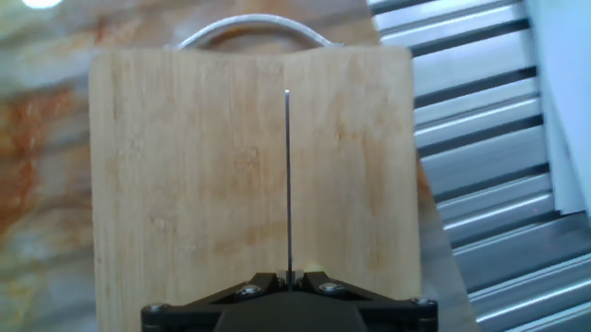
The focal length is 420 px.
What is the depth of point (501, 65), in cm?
34.1
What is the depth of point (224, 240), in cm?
30.3
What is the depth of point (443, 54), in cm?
33.7
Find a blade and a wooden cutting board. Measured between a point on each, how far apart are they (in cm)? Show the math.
Blade: at (288, 173), depth: about 30.6 cm
Wooden cutting board: at (187, 106), depth: about 30.0 cm
Offset across the image: about 8.7 cm
Depth offset = 30.6 - 30.0 = 0.6 cm
Distance = sqrt(offset across the image^2 + depth offset^2) = sqrt(8.7^2 + 0.6^2) = 8.7 cm
